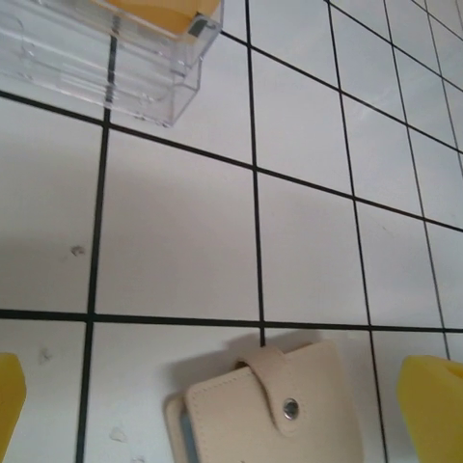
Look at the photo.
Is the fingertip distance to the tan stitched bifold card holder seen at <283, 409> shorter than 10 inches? Yes.
